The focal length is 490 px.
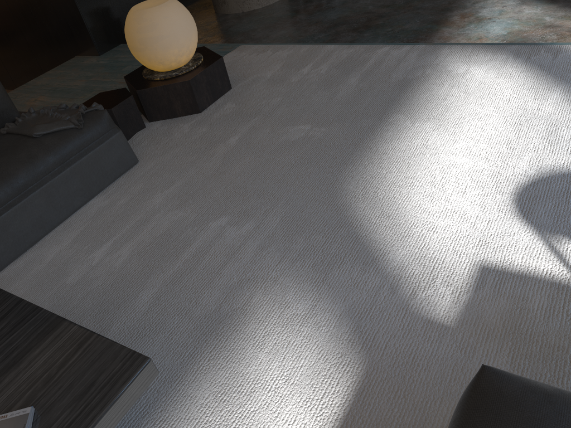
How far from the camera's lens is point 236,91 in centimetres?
339

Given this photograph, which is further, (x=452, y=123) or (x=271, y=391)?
(x=452, y=123)

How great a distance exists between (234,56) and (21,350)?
306 cm

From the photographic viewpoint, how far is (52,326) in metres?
1.47

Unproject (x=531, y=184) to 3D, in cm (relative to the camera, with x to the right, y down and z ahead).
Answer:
(99, -12, 200)

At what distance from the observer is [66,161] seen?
2.48m

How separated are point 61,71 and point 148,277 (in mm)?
3464

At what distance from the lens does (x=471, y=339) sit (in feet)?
4.92

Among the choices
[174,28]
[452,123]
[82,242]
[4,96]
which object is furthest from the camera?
[174,28]

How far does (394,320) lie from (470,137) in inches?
45.3

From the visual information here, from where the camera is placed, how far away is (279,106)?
3.05m

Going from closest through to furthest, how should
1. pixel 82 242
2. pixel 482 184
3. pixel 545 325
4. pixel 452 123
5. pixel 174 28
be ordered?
pixel 545 325, pixel 482 184, pixel 82 242, pixel 452 123, pixel 174 28

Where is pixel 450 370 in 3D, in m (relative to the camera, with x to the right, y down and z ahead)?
(0.48, 0.45, 1.43)

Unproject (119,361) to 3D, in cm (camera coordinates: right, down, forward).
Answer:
(-44, 39, 131)

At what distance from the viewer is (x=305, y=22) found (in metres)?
5.80

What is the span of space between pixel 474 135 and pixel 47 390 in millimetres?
2043

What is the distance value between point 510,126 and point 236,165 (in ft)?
4.48

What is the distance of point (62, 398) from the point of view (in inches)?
49.1

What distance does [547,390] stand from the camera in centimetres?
96

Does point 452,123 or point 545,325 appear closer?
point 545,325

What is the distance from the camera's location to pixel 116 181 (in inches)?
108

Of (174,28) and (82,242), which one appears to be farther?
(174,28)

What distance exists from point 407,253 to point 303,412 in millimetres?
718
